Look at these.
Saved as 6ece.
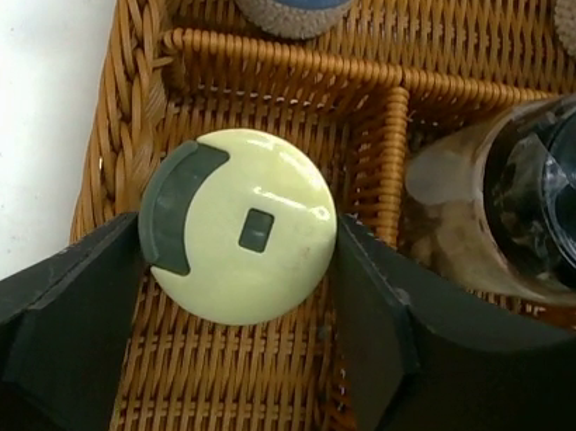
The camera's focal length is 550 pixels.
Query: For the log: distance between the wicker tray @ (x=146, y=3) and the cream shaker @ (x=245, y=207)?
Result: 10.3 cm
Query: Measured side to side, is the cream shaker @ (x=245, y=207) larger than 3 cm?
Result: yep
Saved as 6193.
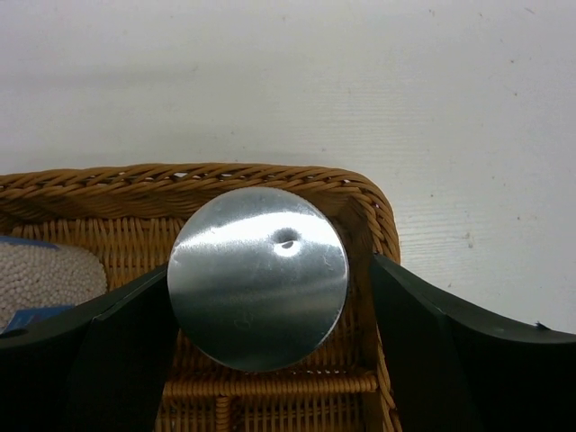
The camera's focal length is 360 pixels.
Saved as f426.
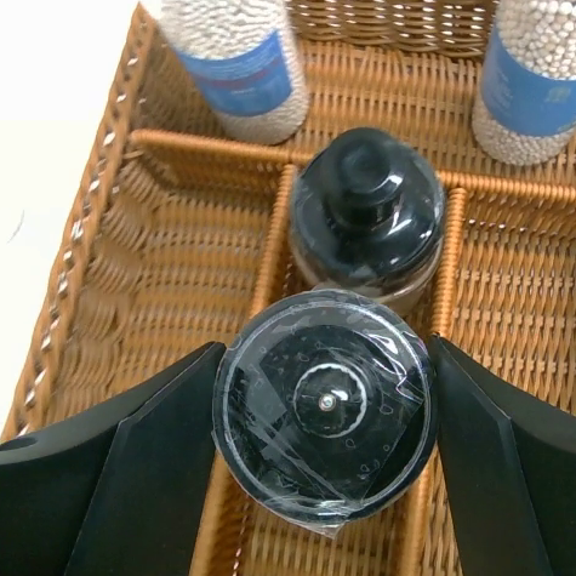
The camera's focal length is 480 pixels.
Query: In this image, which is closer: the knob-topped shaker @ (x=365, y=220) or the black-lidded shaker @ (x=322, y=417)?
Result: the black-lidded shaker
